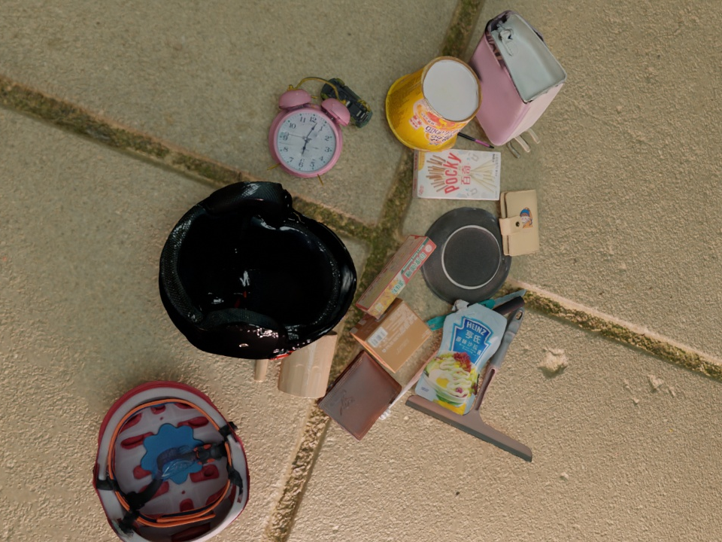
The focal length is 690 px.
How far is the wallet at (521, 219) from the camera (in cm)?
123.7
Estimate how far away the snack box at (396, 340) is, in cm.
114.5
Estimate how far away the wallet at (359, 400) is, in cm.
117.4
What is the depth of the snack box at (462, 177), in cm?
119.4
